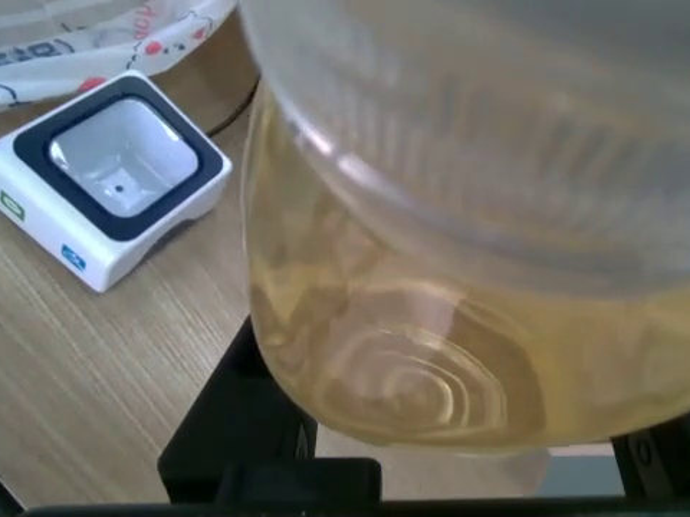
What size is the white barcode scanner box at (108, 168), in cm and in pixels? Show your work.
Real span ≈ 12.6 cm
Opposite edges: (36, 241), (173, 104)
Span in the image = sqrt((173 - 36)^2 + (241 - 104)^2) = 194 px
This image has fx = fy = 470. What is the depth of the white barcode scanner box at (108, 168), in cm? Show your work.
Depth = focal length * real span / span in the image = 470 * 12.6 / 194 = 30.5 cm
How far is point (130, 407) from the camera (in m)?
0.30
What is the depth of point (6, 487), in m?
0.26
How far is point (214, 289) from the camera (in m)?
0.36
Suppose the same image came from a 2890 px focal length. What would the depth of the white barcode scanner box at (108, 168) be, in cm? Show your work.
Depth = focal length * real span / span in the image = 2890 * 12.6 / 194 = 187.7 cm
